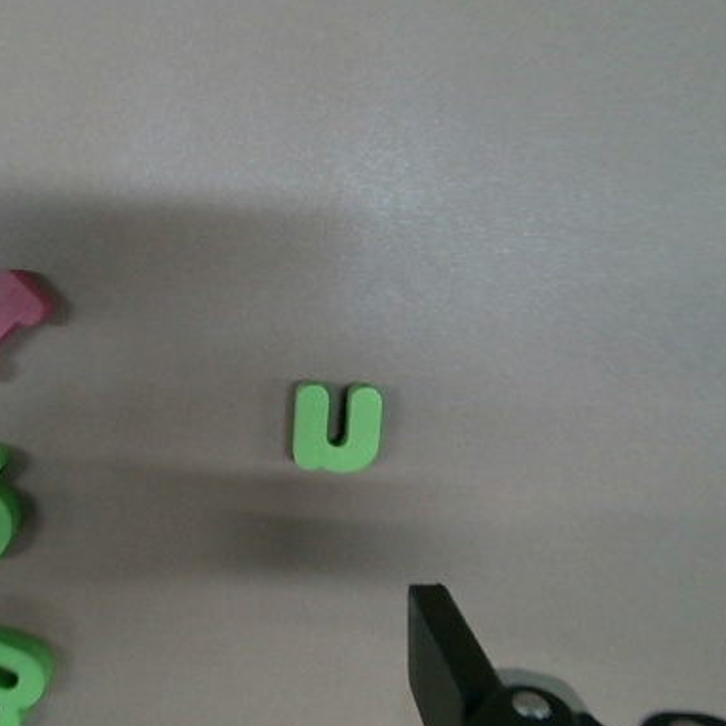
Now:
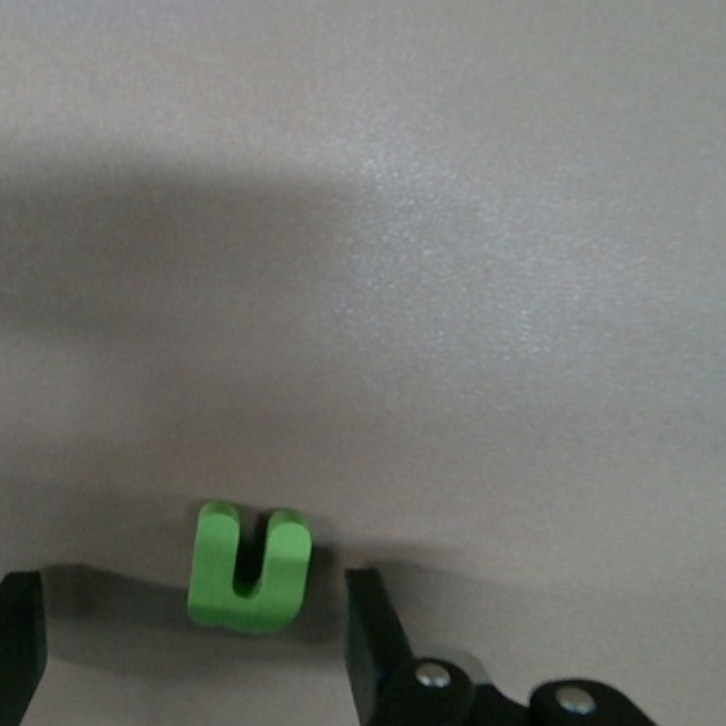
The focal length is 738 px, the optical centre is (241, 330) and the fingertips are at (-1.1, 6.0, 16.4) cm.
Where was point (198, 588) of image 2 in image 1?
[300, 442]
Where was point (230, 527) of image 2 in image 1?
[322, 395]
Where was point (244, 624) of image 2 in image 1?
[337, 465]
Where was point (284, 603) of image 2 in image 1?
[365, 449]
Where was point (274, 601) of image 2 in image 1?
[358, 447]
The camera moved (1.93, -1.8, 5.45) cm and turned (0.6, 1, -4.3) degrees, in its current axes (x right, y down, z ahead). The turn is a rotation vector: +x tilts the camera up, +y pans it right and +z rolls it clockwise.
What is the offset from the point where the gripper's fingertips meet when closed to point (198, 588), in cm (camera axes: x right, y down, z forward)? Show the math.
Same point in image 1: (300, 442)
Lens distortion: small
Without the rotation = (300, 442) rotated by (-0.6, -1, 4.3) degrees = (278, 453)
Shift in y = 453 - 588 = -135 px
Pixels from centre = 453 - 330 = 123 px
Depth = (focal length · move down - pixels from centre · move ahead) / shift = (738 · (-1.8) - 123 · 5.45) / (-135) = (-1328.4 - 670.35) / (-135) = -1998.75 / (-135) = 14.8 cm
Right of the camera = (x - centre x) · depth / focal length = (198 - 241) · 14.8 / 738 = -0.9 cm
Down from the camera = (y - centre y) · depth / focal length = (588 - 330) · 14.8 / 738 = 5.2 cm
Offset = (right, down, depth) - fingertips = (-0.9, 5.2, 14.8) - (-1.1, 6.0, 16.4) = (0.2, -0.8, -1.6) cm
Is that point where the fingertips would close? yes
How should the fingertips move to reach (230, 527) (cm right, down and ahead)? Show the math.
Same point in image 1: (322, 395)
Lens distortion: small
Without the rotation = (322, 395) rotated by (-0.6, -1, 4.3) degrees = (304, 408)
Shift in y = 408 - 527 = -119 px
Pixels from centre = 408 - 330 = 78 px
Depth = (focal length · move down - pixels from centre · move ahead) / shift = (738 · (-1.8) - 78 · 5.45) / (-119) = (-1328.4 - 425.1) / (-119) = -1753.5 / (-119) = 14.7 cm
Right of the camera = (x - centre x) · depth / focal length = (230 - 241) · 14.7 / 738 = -0.2 cm
Down from the camera = (y - centre y) · depth / focal length = (527 - 330) · 14.7 / 738 = 3.9 cm
Offset = (right, down, depth) - fingertips = (-0.2, 3.9, 14.7) - (-1.1, 6.0, 16.4) = (0.9, -2.1, -1.7) cm
Is that point where the fingertips would close? no
